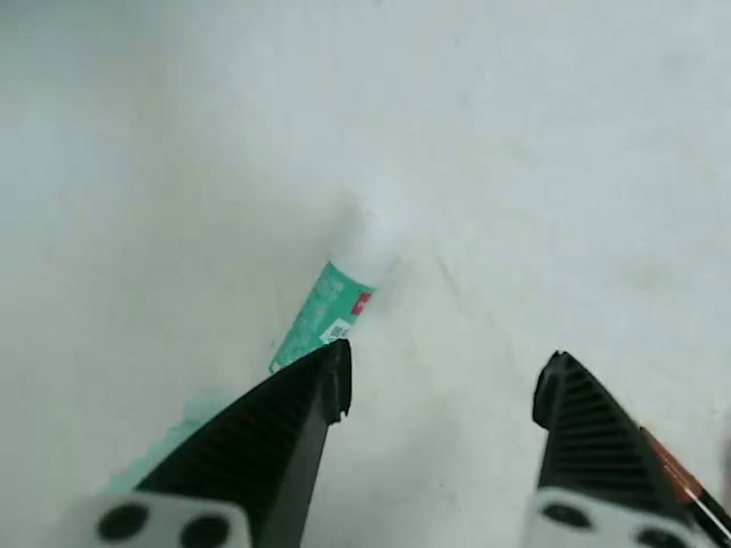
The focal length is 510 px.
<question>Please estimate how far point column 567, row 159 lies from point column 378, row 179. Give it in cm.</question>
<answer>6.5</answer>
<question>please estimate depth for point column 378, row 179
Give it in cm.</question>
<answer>18.6</answer>
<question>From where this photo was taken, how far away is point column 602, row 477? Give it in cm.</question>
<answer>8.6</answer>
